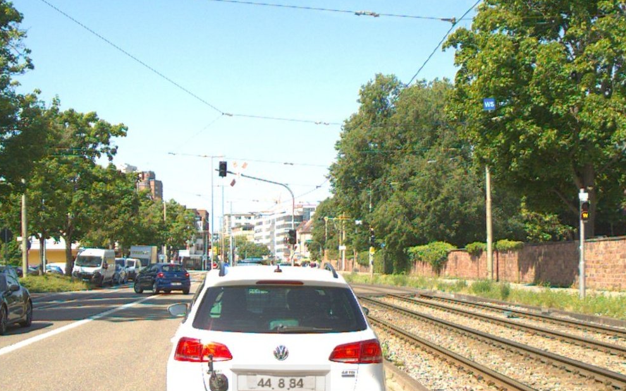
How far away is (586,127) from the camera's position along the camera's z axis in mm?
40949

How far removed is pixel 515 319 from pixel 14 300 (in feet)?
42.1

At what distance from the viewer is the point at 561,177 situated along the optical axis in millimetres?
48828

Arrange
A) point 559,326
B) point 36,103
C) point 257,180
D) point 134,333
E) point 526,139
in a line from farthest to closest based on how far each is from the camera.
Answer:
point 257,180 > point 36,103 > point 526,139 > point 559,326 > point 134,333

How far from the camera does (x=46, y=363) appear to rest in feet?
48.3

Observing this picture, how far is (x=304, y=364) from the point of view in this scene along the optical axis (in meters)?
6.98

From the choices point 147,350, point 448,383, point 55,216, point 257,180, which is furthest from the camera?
point 55,216

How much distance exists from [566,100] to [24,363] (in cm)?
3081

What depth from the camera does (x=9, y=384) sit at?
12057 millimetres

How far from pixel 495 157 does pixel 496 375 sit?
31868mm

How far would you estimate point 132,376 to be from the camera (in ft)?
42.6

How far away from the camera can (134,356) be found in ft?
51.8

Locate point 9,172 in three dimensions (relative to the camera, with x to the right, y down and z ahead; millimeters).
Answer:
(-13304, -978, 44380)

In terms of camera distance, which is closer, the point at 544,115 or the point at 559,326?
the point at 559,326

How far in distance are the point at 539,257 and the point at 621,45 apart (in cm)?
1370

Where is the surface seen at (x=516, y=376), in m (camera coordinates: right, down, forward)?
(2.80, 2.37, 13.99)

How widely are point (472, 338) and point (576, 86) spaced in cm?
2892

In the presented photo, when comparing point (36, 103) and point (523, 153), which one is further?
point (36, 103)

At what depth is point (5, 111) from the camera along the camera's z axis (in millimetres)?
40088

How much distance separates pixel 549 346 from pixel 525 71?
26748mm

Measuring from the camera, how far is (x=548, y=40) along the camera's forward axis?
47828 millimetres

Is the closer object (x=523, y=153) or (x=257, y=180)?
(x=523, y=153)

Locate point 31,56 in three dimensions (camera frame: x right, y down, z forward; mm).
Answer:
(-9680, -4550, 35090)
